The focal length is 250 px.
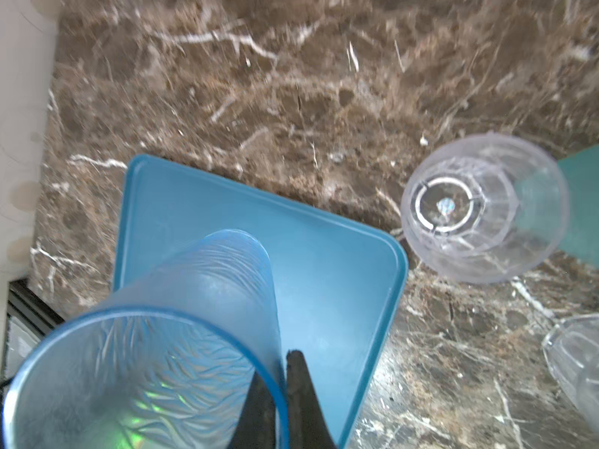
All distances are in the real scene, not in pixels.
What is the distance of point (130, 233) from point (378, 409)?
1.279 feet

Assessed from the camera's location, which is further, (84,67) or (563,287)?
(84,67)

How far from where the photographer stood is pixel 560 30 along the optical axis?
8.26 inches

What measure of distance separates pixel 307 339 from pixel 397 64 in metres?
0.28

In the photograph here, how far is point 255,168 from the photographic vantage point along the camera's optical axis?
11.68 inches

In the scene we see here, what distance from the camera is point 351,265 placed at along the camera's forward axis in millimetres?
270

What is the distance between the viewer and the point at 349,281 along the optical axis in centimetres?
27.2

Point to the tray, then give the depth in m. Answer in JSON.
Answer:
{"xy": [331, 280], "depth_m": 0.277}

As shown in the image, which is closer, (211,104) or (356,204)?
(356,204)

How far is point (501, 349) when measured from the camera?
9.58 inches

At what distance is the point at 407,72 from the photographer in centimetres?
24.2

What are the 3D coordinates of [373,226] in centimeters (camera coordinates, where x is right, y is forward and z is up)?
(7.5, 26.4, -0.2)

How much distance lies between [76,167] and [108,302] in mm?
466

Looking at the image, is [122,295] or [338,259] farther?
[338,259]

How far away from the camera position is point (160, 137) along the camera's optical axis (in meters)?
0.33

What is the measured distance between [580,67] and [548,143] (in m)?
0.05

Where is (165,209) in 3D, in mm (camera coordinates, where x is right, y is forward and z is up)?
(-186, 335, 20)

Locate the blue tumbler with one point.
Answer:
(171, 310)

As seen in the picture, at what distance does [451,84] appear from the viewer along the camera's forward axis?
233 millimetres
